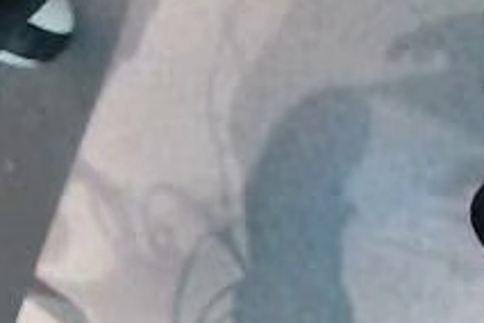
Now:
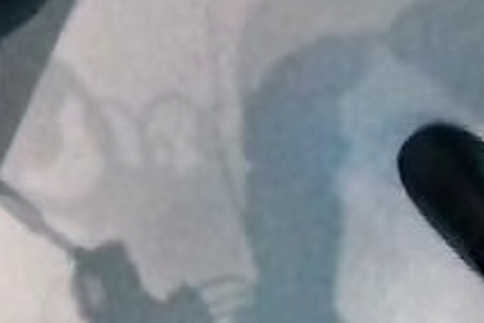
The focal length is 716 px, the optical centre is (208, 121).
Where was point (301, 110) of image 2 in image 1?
[354, 170]
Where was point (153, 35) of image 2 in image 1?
[185, 107]
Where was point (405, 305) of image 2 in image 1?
out of view
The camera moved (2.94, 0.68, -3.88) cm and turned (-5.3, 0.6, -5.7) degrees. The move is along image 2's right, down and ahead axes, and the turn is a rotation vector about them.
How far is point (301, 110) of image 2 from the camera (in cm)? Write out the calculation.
Match in image 1: (354, 170)
Lens distortion: small
Corrected for the turn = (354, 170) rotated by (5.3, -0.6, 5.7) degrees = (344, 118)
Shift in x = 344 − 301 = 43 px
Pixels from centre = 344 − 208 = 136 px
Depth = (focal length × move right − pixels from centre × move ahead) / shift = (716 × 2.94 − 136 × (-3.88)) / 43 = (2105.04 − (-527.68)) / 43 = 2632.72 / 43 = 61.2 cm
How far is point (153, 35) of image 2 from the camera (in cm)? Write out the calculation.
Match in image 1: (185, 107)
Lens distortion: small
Corrected for the turn = (185, 107) rotated by (5.3, -0.6, 5.7) degrees = (182, 38)
Shift in x = 182 − 153 = 29 px
Pixels from centre = 182 − 208 = -26 px
Depth = (focal length × move right − pixels from centre × move ahead) / shift = (716 × 2.94 − (-26) × (-3.88)) / 29 = (2105.04 − 100.88) / 29 = 2004.16 / 29 = 69.1 cm
